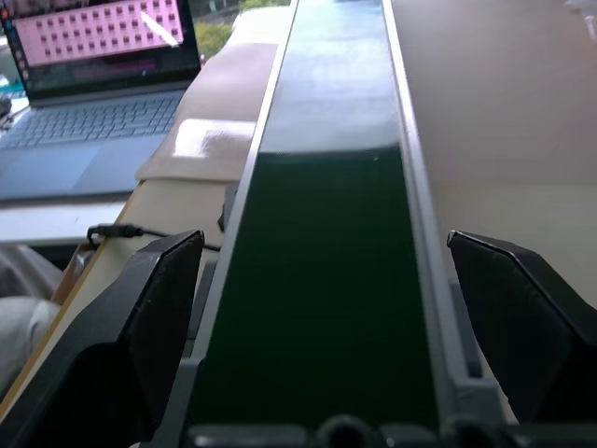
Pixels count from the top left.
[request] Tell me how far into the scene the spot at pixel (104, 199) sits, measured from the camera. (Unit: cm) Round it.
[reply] 42
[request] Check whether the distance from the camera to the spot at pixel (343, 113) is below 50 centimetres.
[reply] yep
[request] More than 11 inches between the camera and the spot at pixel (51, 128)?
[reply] yep
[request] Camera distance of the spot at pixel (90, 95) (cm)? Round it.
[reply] 59
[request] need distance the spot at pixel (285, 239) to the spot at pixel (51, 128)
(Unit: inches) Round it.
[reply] 22
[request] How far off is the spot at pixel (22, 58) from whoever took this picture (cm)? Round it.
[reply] 59
